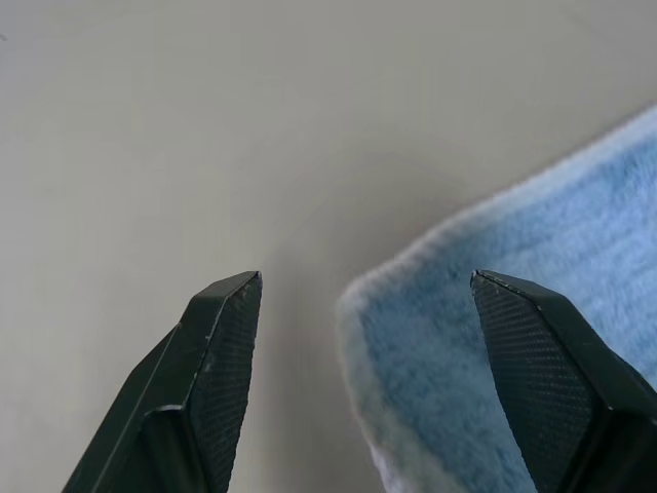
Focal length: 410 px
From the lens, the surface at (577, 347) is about 6.5 cm away.
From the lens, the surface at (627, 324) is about 12.2 cm away.
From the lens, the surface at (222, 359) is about 7.1 cm away.
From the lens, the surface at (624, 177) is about 14.8 cm away.
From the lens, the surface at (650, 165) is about 15.2 cm away.
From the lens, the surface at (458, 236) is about 13.8 cm away.
